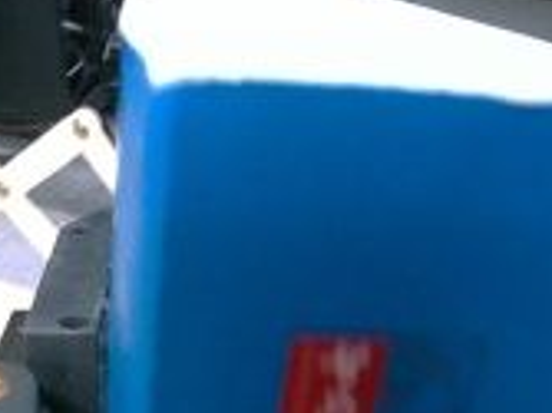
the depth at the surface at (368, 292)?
Looks like 5.3 centimeters.
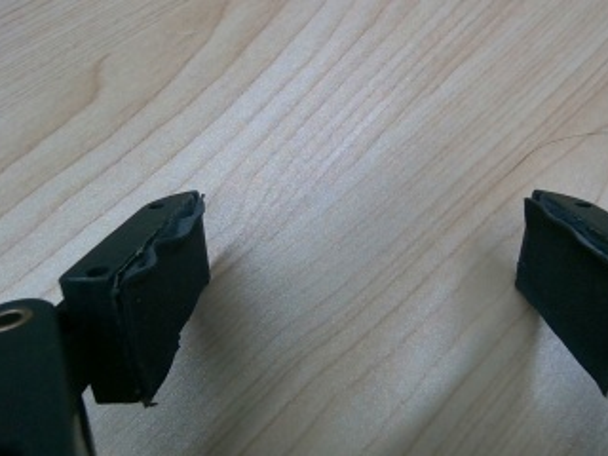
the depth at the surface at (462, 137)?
Looks like 11.7 centimeters.
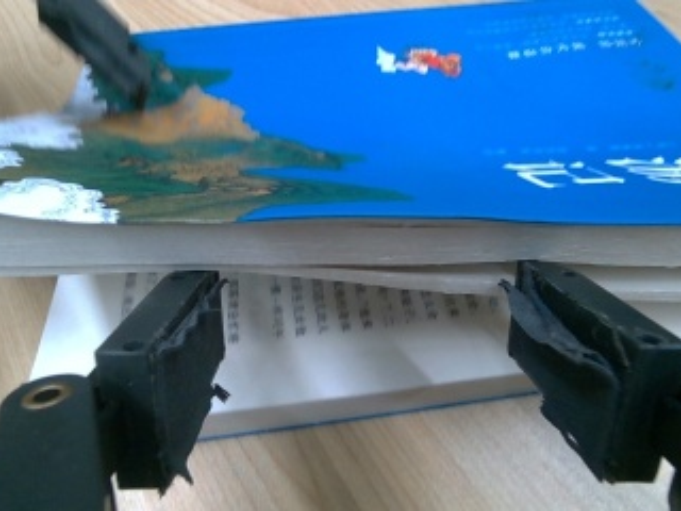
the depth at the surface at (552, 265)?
Looks like 9.4 centimeters.
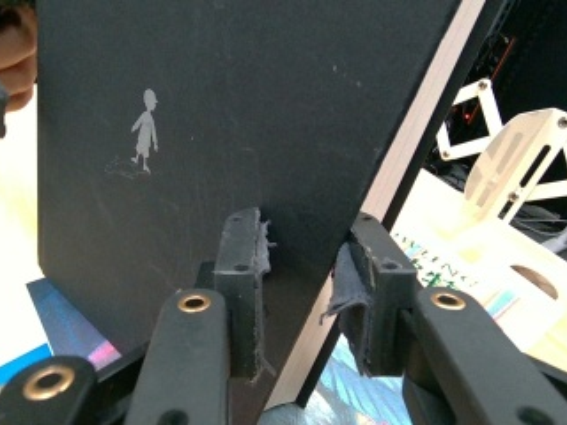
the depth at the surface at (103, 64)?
Looks like 14.9 centimeters.
